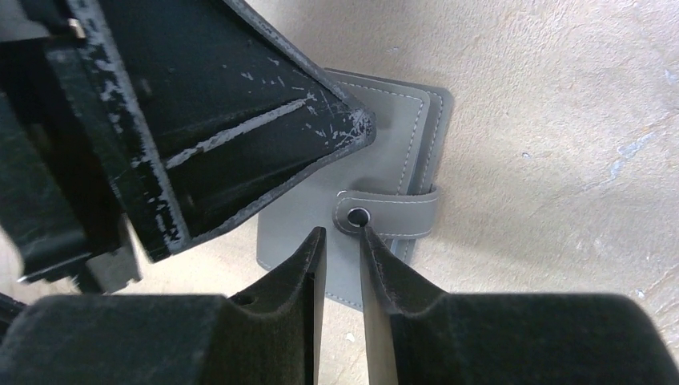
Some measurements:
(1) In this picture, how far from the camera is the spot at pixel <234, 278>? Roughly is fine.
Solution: roughly 22 cm
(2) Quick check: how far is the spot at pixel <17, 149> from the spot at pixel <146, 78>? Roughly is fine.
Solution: roughly 3 cm
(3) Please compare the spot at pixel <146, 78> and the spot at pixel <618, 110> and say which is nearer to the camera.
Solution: the spot at pixel <146, 78>
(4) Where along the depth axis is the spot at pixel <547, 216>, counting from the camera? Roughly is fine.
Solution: roughly 15 cm
